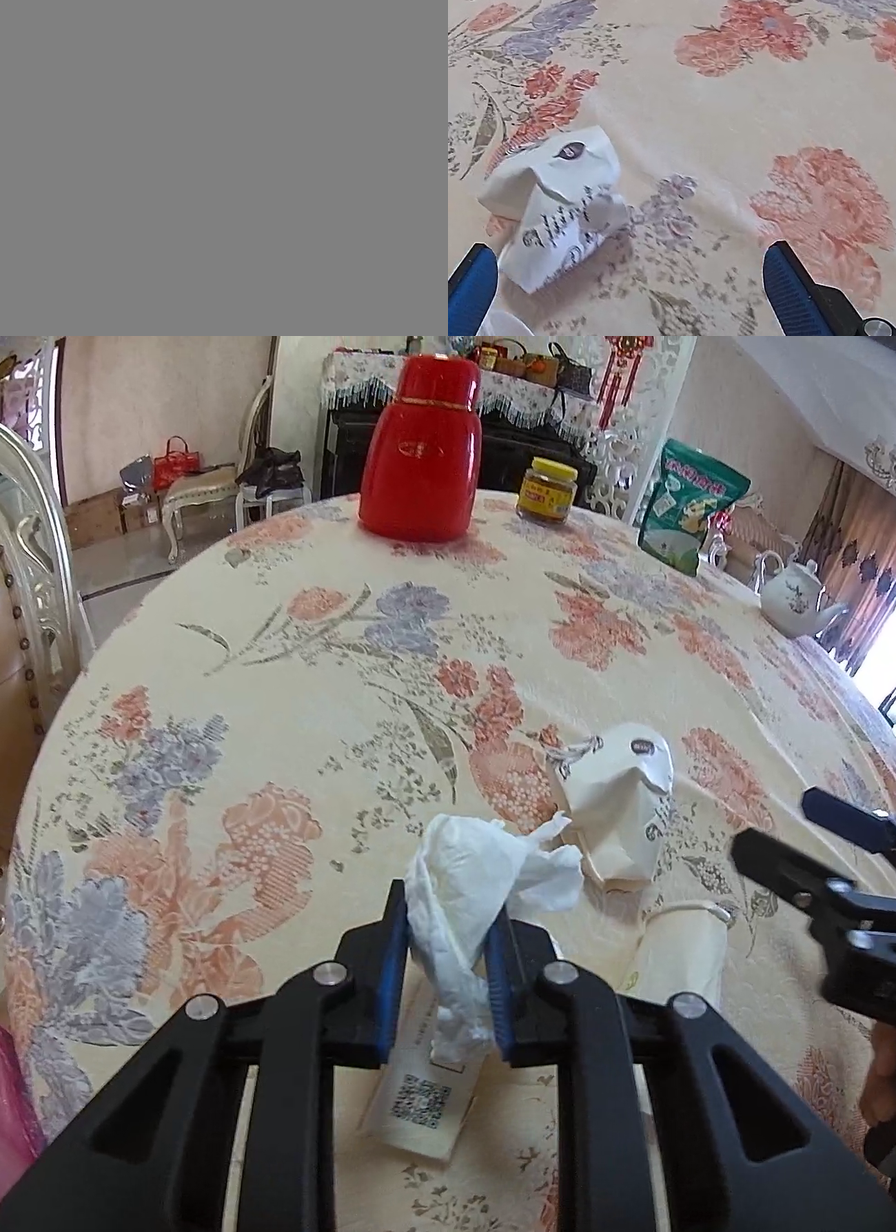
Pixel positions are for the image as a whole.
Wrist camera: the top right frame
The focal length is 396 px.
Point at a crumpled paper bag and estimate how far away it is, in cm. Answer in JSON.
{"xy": [564, 205], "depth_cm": 16.6}
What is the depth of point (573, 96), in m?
0.278
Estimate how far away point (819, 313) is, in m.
0.081
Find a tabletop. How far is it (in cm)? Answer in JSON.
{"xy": [755, 109], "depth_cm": 26.2}
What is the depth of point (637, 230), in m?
0.205
